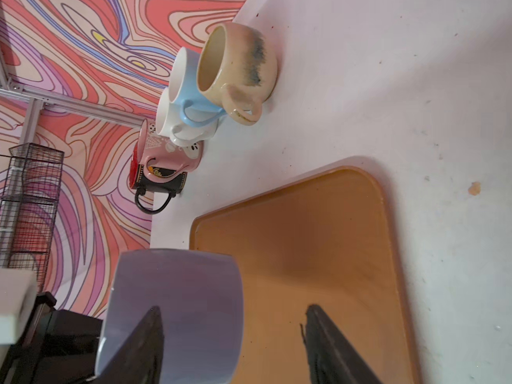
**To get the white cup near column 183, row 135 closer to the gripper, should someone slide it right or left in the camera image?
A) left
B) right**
B

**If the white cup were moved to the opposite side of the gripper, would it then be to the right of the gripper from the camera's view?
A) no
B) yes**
B

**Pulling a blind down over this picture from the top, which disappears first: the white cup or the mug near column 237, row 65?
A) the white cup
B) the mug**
B

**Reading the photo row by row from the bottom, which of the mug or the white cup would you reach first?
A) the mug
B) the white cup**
B

